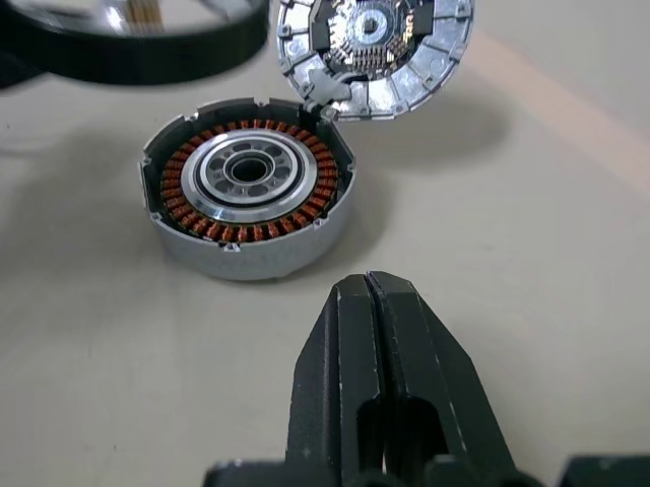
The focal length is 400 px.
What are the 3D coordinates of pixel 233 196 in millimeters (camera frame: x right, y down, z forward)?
(-36, -20, 171)

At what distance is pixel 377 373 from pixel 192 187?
133 mm

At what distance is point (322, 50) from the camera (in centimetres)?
19.6

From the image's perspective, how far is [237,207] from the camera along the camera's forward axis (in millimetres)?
169

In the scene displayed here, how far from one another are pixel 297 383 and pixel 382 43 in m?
0.175

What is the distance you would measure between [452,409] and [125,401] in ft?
0.424

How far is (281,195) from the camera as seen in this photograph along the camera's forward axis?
0.567ft

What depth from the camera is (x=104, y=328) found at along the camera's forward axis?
162 millimetres

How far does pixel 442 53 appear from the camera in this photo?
0.182 metres

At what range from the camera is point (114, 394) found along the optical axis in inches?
5.78

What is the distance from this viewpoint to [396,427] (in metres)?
0.064

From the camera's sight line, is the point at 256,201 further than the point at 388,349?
Yes

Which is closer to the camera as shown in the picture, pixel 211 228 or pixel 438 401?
pixel 438 401

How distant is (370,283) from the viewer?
88mm

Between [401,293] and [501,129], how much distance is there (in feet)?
0.675

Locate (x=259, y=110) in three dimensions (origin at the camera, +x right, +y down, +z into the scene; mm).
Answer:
(-30, -68, 203)

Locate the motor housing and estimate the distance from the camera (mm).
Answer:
(249,197), 170 mm
